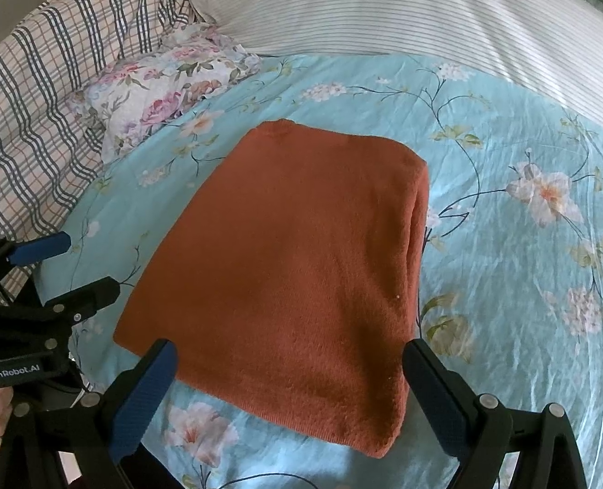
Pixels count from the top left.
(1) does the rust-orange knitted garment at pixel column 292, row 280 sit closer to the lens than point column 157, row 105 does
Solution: yes
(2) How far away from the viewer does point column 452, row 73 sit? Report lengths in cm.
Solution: 38.3
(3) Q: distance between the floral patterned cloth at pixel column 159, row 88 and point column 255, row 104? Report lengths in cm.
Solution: 25.8
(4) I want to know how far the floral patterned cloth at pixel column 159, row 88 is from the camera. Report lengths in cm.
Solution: 51.1
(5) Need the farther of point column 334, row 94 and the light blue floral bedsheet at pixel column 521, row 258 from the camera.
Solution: point column 334, row 94
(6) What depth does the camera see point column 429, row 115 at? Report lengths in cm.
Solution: 34.9
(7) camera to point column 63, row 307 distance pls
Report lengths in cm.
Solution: 11.0
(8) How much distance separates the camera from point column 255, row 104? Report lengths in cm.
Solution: 47.5
